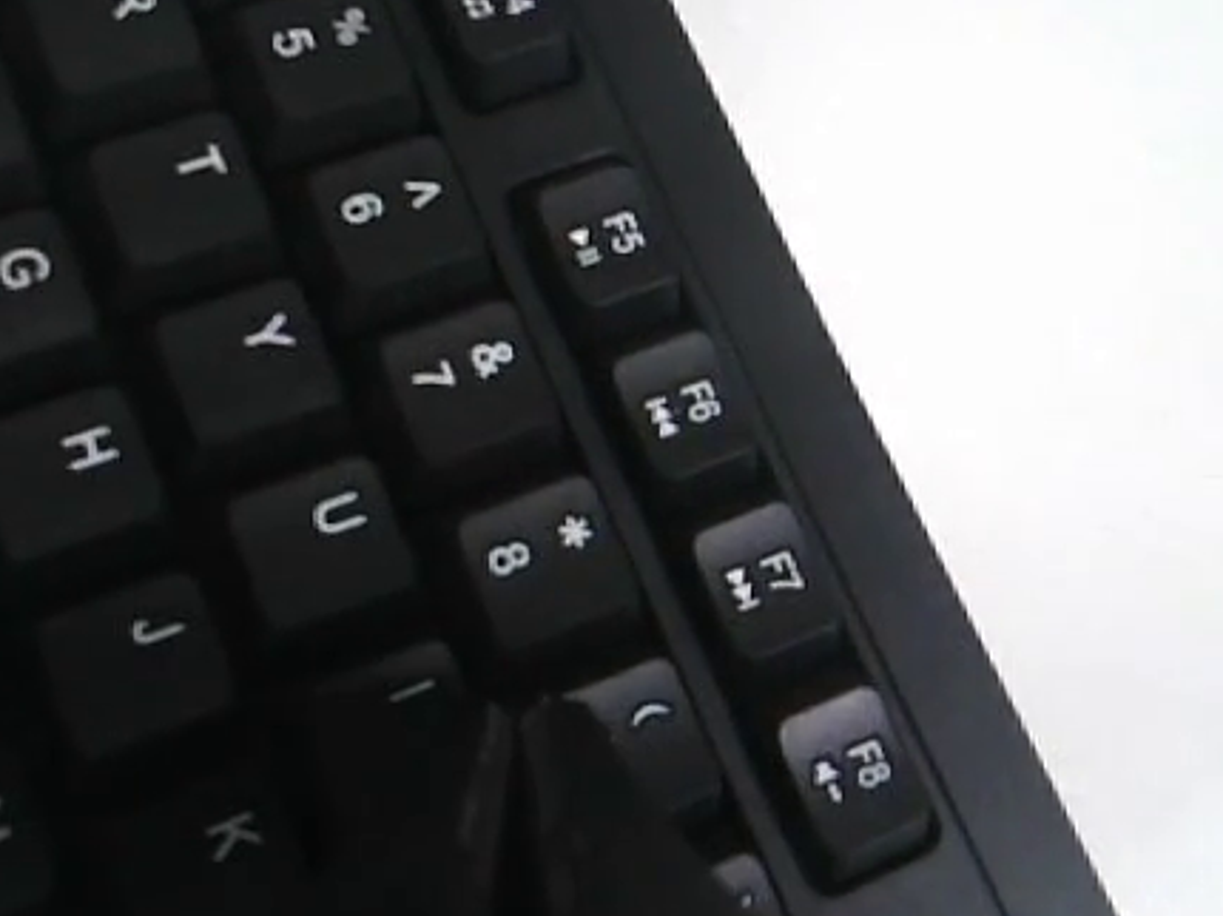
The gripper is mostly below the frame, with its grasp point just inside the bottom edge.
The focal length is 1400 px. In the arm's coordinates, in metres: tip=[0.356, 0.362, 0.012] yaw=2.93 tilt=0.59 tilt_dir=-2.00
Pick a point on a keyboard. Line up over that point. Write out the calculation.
Keyboard: pixel (191, 314)
Spot straight below the gripper: (504, 877)
Gap right in the picture ≈ -0.030 m
Gap up in the picture ≈ 0.051 m
Picture right, in the arm's axes = (cos(yaw), sin(yaw)) = (cos(2.93), sin(2.93)) = (-0.978, 0.210)
Picture up, in the arm's axes = (-sin(yaw), cos(yaw)) = (-0.210, -0.978)
Move = gap right × picture right + gap up × picture up = -0.030 × (-0.978, 0.210) + 0.051 × (-0.210, -0.978) = (0.019, -0.056) m
New position = tip + move = (0.356, 0.362) + (0.019, -0.056) = (0.375, 0.306) m
Length of the move = √(0.019² + (-0.056)²) = 0.059 m
Lined up before the move (within 0.02 m)? 0.059 ≥ 0.02, so no
